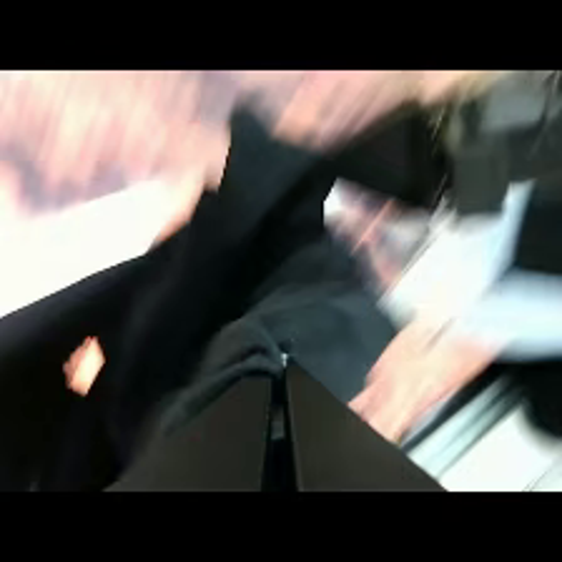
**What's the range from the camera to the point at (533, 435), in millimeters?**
825 millimeters

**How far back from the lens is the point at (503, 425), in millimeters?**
814 millimeters

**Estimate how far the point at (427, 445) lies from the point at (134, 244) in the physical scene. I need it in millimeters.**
437 millimeters

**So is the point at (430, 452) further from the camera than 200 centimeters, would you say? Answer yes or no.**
No

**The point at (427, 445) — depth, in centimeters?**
75.4 centimeters

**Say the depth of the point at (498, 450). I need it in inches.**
31.1 inches

